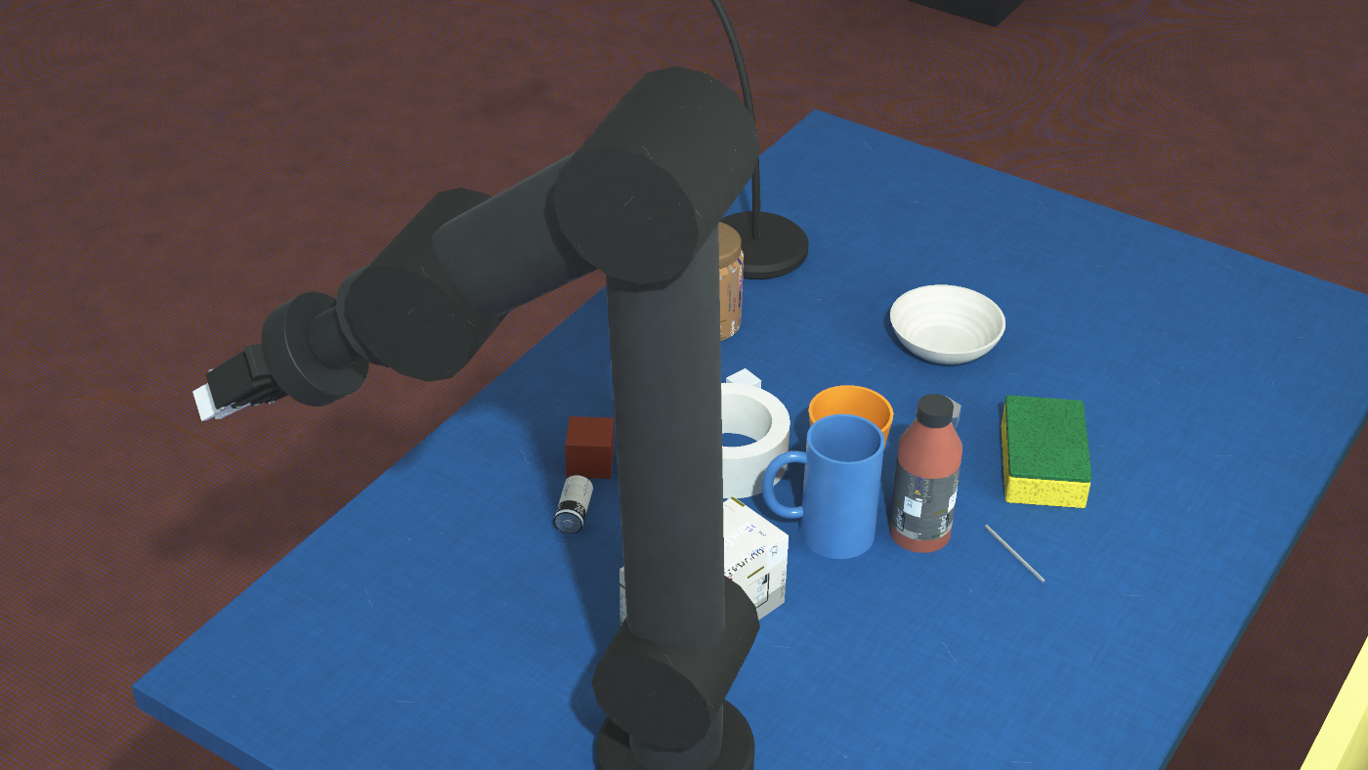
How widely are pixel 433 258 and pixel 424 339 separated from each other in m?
0.06

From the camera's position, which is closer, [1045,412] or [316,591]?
[316,591]

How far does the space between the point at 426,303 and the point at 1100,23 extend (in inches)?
125.97

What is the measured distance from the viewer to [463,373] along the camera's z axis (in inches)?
124.07

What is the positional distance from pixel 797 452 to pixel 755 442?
91 mm

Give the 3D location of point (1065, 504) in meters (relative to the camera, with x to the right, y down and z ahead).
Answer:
(0.346, 0.108, 1.701)

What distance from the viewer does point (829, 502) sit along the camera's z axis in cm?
161.1

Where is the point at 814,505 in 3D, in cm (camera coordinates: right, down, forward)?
(11.3, 10.4, 162.4)

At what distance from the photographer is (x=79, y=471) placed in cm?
294.8

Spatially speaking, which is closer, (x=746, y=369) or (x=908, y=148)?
(x=746, y=369)

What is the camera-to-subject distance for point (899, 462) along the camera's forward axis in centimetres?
161.7

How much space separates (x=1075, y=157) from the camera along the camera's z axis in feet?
12.16

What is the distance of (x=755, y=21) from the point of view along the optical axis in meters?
4.13

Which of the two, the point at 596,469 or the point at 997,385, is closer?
the point at 596,469

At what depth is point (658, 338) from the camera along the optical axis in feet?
3.80

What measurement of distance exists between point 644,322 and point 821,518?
1.700 feet

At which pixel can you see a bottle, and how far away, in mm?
(926, 478), 1602 mm

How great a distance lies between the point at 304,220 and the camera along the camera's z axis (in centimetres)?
350.1
